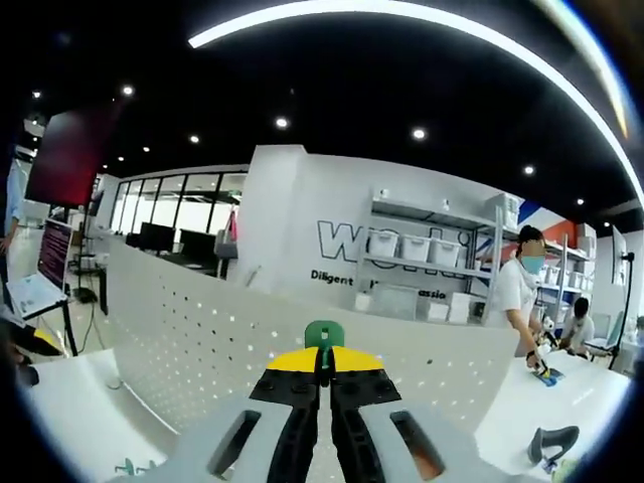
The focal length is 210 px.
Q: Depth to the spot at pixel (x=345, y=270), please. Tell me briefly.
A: The spot at pixel (x=345, y=270) sits 261.8 centimeters from the camera.
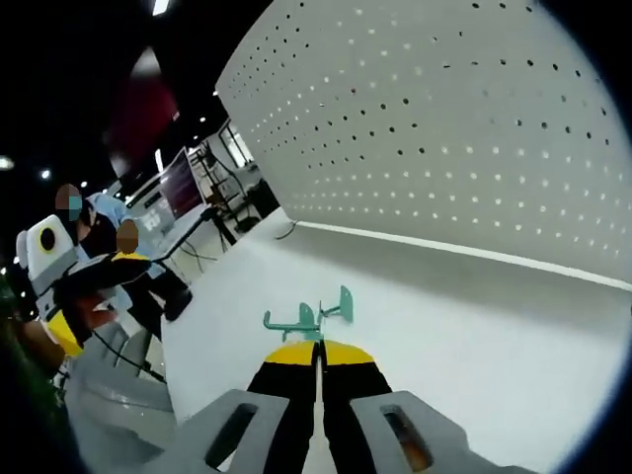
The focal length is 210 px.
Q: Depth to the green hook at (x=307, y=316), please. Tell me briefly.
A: The green hook at (x=307, y=316) sits 23.2 centimeters from the camera.
